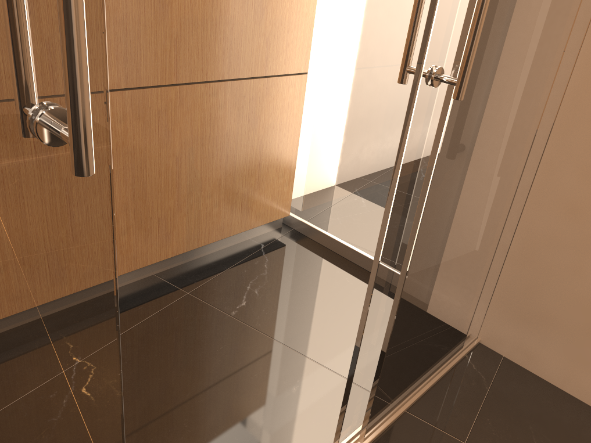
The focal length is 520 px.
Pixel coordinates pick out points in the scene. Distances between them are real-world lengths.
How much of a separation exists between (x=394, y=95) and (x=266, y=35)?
653 mm

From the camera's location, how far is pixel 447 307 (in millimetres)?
1842

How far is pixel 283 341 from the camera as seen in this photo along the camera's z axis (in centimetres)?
220

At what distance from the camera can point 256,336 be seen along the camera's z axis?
221cm

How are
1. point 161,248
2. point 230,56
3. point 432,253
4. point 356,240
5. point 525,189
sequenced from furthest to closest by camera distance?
1. point 356,240
2. point 161,248
3. point 230,56
4. point 525,189
5. point 432,253

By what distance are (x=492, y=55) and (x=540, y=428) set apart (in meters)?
1.42

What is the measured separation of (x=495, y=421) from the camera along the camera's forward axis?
1.94 m

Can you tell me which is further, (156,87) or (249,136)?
(249,136)

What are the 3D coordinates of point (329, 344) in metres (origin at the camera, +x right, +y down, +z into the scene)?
(0.15, 0.53, 2.22)

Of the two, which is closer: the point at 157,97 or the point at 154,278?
the point at 157,97

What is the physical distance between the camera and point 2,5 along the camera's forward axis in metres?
0.51

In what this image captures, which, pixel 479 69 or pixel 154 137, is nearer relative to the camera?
pixel 479 69

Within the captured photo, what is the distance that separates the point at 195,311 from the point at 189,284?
0.21 meters

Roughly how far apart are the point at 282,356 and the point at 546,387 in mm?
1104

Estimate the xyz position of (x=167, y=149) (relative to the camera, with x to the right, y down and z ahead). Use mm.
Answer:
(-552, -310, 2216)

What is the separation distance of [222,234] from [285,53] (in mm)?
963

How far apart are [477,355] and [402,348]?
776mm

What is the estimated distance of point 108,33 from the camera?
1.83 m

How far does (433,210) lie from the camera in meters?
1.41

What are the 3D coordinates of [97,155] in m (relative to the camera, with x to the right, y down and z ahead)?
(-0.25, -0.08, 0.65)

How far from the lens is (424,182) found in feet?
4.37

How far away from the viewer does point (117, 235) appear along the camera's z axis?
2210mm

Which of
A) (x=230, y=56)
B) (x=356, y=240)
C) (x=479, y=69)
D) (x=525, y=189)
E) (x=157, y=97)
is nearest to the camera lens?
(x=479, y=69)
